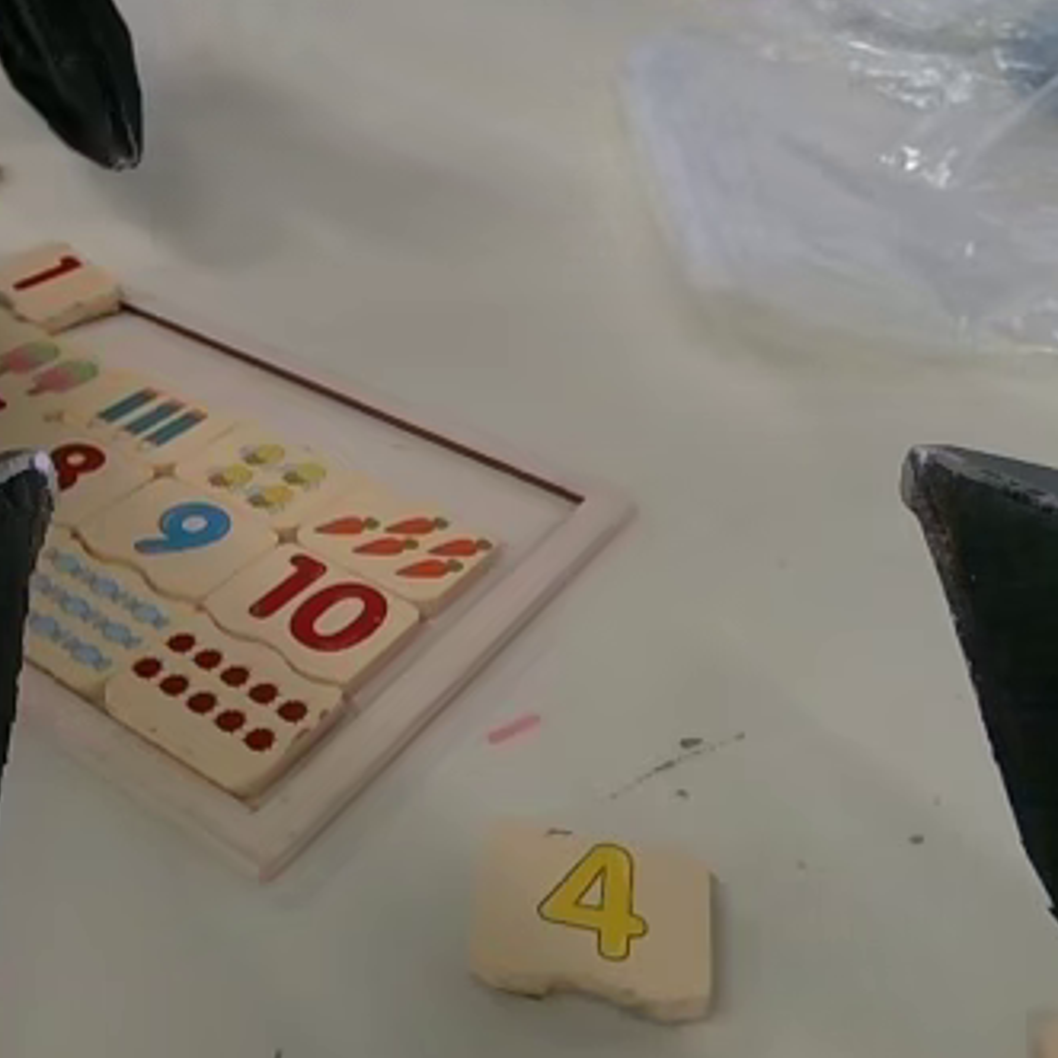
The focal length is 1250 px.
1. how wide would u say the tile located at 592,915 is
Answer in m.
0.034 metres
